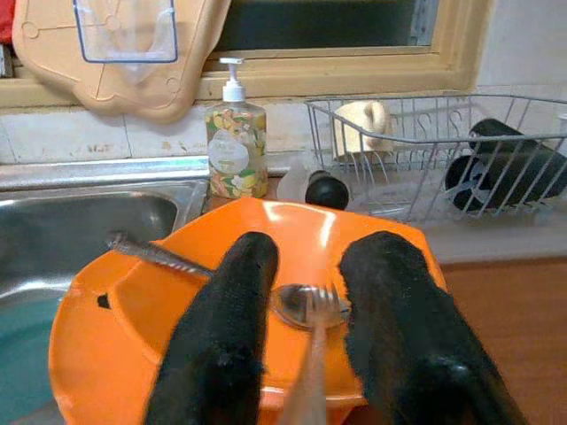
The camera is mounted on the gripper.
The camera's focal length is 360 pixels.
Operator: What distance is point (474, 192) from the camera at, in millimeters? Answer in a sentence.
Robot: In camera coordinates, point (474, 192) has a depth of 369 millimeters.
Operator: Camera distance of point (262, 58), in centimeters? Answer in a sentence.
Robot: In this image, the depth of point (262, 58) is roughly 61.8 centimeters.
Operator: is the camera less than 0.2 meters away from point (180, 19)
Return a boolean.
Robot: false
